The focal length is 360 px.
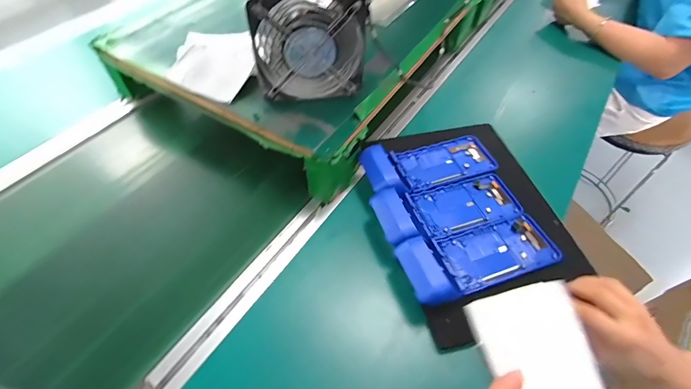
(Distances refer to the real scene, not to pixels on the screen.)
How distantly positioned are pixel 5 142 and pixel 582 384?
152.1 cm

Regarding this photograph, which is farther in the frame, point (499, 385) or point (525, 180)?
point (525, 180)

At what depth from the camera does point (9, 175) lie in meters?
0.633

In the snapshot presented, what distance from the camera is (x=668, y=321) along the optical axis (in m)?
0.998

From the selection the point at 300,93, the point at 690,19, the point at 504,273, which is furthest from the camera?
the point at 690,19

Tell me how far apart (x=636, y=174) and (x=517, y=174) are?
4.162 feet

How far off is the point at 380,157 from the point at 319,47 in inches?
6.92

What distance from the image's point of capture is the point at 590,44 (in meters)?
0.891

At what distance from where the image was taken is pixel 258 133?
1.686 feet

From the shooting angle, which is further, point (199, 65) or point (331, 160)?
point (199, 65)

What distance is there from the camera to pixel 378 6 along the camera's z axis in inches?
35.79

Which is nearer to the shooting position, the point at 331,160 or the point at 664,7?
the point at 331,160

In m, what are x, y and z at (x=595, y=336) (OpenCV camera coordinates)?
(0.294, 0.167, 0.418)

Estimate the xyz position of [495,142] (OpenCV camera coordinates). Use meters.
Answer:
(0.275, -0.095, 0.652)

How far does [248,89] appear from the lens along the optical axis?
1.820ft

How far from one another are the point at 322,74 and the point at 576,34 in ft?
2.593

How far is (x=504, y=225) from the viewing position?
52.1 centimetres

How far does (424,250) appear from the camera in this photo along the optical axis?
0.439m

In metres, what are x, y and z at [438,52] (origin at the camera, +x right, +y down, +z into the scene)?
(0.170, -0.261, 0.654)

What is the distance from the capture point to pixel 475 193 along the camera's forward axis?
558mm

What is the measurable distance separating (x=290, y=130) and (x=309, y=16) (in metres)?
0.149

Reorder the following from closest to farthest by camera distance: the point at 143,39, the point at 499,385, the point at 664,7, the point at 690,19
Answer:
the point at 499,385, the point at 143,39, the point at 690,19, the point at 664,7

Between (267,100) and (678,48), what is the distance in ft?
2.926
